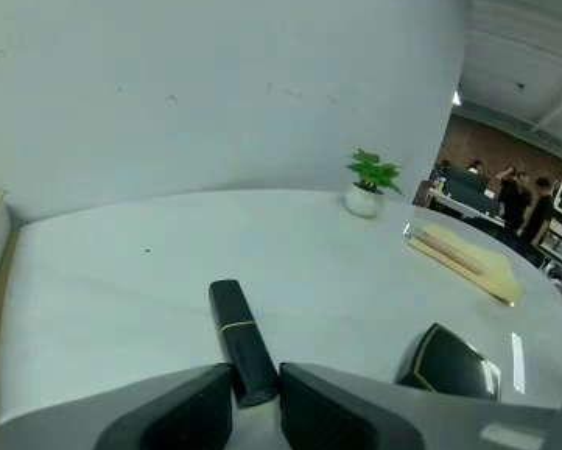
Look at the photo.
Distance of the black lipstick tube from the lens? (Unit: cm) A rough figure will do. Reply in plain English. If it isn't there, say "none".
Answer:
The depth is 12 cm.
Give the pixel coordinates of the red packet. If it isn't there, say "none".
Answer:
none
